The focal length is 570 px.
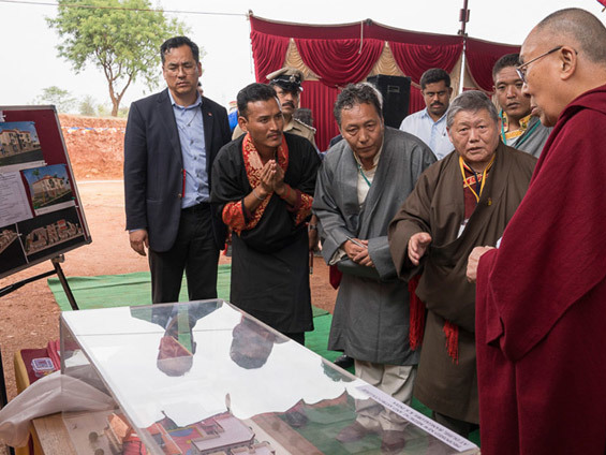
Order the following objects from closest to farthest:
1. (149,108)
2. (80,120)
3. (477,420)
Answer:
(477,420)
(149,108)
(80,120)

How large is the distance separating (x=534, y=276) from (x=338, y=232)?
1223 millimetres

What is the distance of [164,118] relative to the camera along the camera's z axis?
303 centimetres

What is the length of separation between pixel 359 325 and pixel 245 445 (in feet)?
3.72

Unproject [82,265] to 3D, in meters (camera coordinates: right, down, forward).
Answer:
(-2.44, 0.42, 6.42)

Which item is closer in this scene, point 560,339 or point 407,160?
point 560,339

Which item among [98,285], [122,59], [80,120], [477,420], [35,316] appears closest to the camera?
[477,420]

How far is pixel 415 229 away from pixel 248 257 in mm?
935

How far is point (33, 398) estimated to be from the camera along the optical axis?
1.91 m

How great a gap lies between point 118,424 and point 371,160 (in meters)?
1.42

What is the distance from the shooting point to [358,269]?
2.35 m

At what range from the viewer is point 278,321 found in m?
2.70

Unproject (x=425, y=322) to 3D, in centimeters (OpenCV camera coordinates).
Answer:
(50, 39, 231)

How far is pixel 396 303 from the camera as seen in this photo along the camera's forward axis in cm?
235

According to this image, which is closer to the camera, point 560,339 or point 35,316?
point 560,339

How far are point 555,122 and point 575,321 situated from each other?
0.49 meters

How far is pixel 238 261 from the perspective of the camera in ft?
9.04

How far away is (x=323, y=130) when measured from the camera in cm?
1004

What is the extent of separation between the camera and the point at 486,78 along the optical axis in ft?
34.4

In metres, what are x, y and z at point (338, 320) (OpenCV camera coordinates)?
(0.16, 0.41, 2.51)

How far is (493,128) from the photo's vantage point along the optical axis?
6.72 ft

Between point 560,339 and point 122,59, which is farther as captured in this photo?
point 122,59

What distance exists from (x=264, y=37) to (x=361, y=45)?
170 centimetres
